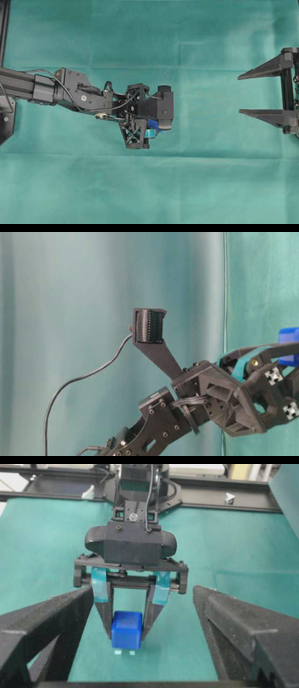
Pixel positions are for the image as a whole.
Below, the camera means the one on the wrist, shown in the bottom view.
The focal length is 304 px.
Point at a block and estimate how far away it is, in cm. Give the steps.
Position in the image: (126, 630)
Edge pixels: (125, 649), (127, 611)
Span in the image = sqrt((127 - 125)^2 + (649 - 611)^2) = 38 px
True span: about 4.7 cm
Depth = focal length * true span / span in the image = 304 * 4.7 / 38 = 37.6 cm
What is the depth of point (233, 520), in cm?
71.9
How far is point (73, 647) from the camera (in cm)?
12.9
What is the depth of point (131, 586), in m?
0.339
